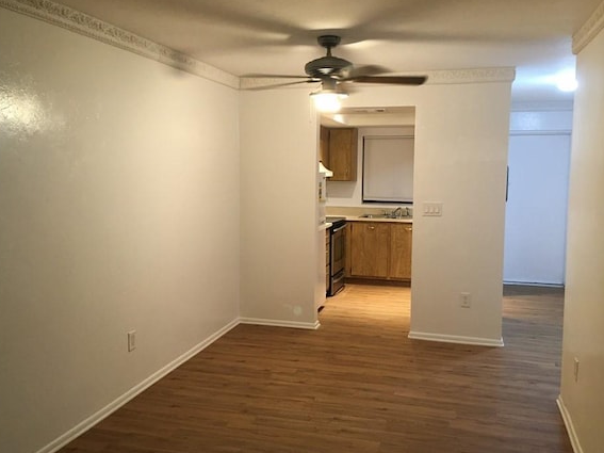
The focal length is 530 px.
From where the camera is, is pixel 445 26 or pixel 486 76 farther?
pixel 486 76

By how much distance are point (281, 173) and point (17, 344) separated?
113 inches

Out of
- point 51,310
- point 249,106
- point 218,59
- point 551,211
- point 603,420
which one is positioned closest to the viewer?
point 603,420

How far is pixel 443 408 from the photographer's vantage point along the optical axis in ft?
11.1

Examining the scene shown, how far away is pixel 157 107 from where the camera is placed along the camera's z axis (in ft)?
12.2

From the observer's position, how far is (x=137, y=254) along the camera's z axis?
11.6ft

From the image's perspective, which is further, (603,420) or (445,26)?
(445,26)

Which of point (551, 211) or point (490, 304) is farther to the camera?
point (551, 211)

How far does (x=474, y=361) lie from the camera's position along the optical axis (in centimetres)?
424

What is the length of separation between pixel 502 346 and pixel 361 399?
169 centimetres

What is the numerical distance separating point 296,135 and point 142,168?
1753 mm

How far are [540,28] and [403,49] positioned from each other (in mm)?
910

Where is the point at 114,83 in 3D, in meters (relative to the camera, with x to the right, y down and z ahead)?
(-1.14, -0.87, 3.25)

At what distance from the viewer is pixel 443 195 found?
15.2 ft

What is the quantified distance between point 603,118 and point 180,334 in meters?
3.18

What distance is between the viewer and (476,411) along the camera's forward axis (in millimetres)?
3357

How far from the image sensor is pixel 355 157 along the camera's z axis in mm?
7337

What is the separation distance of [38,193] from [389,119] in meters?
4.92

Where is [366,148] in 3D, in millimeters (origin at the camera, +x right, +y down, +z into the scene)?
(914, -1094, 7477)

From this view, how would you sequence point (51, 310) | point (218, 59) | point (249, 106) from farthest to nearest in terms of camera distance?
point (249, 106) → point (218, 59) → point (51, 310)

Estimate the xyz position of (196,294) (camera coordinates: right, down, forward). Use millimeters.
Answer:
(-860, 555, 4382)

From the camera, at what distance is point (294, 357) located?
4.32m

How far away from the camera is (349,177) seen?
7.34 metres
